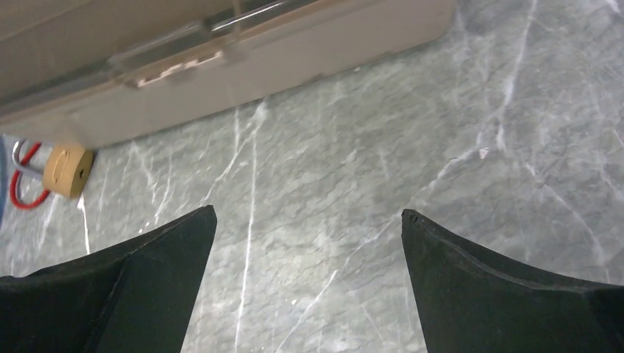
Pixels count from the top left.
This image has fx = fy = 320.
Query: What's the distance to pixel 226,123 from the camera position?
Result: I'd say 32.8 cm.
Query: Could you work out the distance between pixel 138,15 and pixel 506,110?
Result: About 28.1 cm.
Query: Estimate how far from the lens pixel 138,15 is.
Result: I'd say 20.4 cm.
